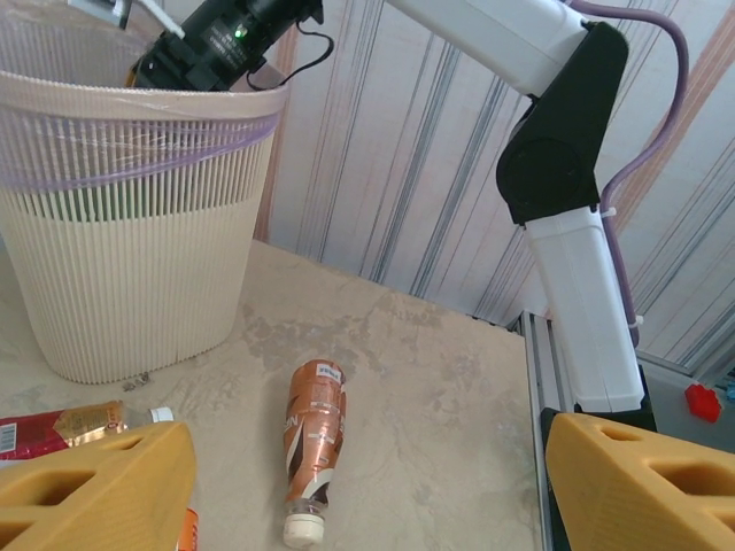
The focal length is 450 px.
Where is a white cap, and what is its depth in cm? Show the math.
Location: (304, 528)
Endpoints: (284, 531), (323, 531)
Span in the image = 323 - 284 = 39 px
Real span ≈ 3.1 cm
Depth = focal length · real span / span in the image = 450 · 3.1 / 39 = 35.8 cm
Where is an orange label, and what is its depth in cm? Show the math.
Location: (317, 398)
Endpoints: (307, 498), (321, 361)
Span in the image = √((321 - 307)² + (498 - 361)²) = 138 px
Real span ≈ 12.8 cm
Depth = focal length · real span / span in the image = 450 · 12.8 / 138 = 41.7 cm
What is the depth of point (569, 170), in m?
0.315
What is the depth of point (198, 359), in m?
0.502
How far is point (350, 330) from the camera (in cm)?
60.8
